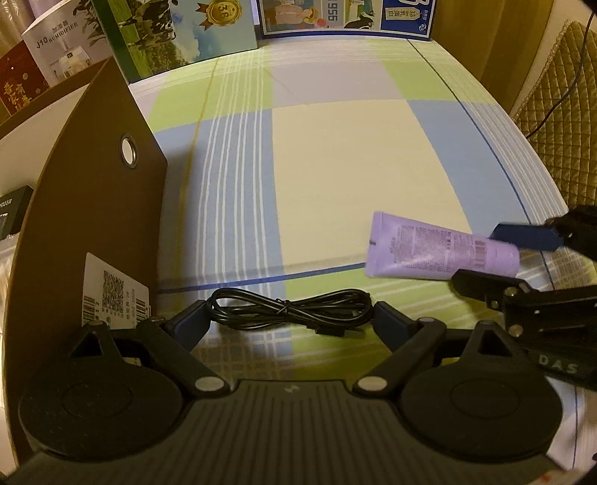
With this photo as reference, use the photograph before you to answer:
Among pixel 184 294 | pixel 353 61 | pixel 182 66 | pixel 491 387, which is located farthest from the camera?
pixel 182 66

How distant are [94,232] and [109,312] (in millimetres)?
40

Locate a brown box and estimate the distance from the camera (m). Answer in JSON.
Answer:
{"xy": [93, 209], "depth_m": 0.113}

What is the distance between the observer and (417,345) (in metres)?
0.076

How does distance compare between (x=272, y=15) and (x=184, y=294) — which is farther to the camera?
(x=272, y=15)

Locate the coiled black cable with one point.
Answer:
(289,310)

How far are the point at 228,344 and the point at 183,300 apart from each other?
0.144ft

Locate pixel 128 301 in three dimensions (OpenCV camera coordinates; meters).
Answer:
(-0.091, 0.036, 0.132)

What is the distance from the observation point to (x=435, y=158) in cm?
21.6

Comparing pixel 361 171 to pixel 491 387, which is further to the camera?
pixel 361 171

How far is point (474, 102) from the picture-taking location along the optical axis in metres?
0.257

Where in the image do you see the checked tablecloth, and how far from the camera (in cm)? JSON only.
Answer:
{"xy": [366, 157], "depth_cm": 21.9}

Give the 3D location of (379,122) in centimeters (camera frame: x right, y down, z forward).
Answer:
(8.4, -10.8, 23.9)

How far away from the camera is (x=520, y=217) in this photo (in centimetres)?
18.4

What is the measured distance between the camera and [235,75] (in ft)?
0.965

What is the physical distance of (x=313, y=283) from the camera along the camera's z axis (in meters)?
0.174

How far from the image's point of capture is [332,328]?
145 millimetres

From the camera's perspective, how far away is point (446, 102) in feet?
0.836

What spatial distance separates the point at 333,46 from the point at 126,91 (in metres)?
0.293

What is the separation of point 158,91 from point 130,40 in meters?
0.098
